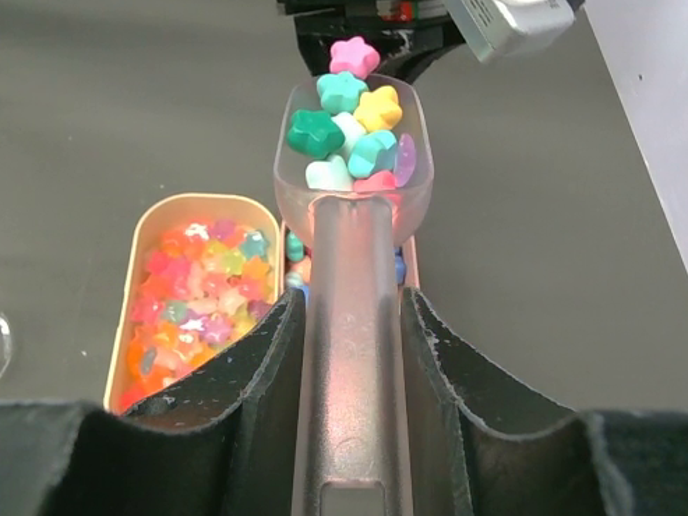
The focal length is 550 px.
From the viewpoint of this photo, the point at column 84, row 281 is 41.5 centimetres away.
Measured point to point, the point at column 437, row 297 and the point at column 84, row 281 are 27.2 centimetres apart.
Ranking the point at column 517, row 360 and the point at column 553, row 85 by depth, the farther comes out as the point at column 553, row 85.
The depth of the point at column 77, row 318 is 40.0 centimetres.
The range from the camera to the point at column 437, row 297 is 44.7 centimetres.
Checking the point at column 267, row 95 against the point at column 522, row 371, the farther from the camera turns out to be the point at column 267, row 95.
